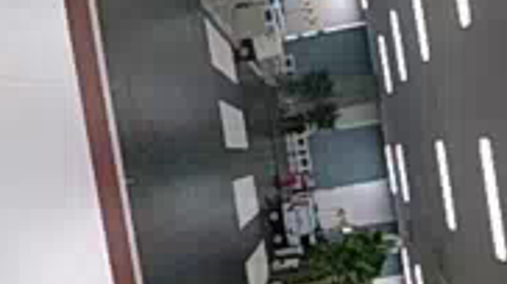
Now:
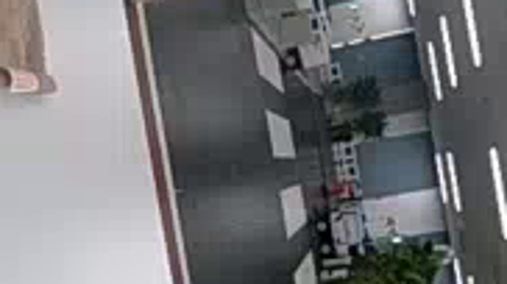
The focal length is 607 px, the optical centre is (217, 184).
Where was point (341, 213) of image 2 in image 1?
[293, 203]
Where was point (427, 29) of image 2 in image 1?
[378, 23]
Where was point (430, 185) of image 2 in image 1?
[380, 176]
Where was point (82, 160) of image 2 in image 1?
[16, 148]
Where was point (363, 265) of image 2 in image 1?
[314, 255]
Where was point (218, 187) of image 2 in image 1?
[172, 177]
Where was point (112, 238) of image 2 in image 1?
[48, 226]
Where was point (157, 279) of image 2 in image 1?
[95, 267]
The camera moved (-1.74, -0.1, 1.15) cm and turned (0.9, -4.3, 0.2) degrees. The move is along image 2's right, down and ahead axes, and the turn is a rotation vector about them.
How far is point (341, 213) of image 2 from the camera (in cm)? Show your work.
Match in image 1: (293, 203)
Lens distortion: small
Corrected for the turn = (293, 203) rotated by (-0.9, 4.3, -0.2) degrees = (340, 212)
Parallax in x = 340 − 341 = -1 px, too small to triangulate
Depth ≈ 990.7 cm
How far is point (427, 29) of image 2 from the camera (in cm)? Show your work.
Match in image 1: (378, 23)
Lens distortion: small
Corrected for the turn = (378, 23) rotated by (-0.9, 4.3, -0.2) degrees = (427, 29)
Parallax in x = 427 − 427 = 0 px, too small to triangulate
Depth ≈ 943.8 cm
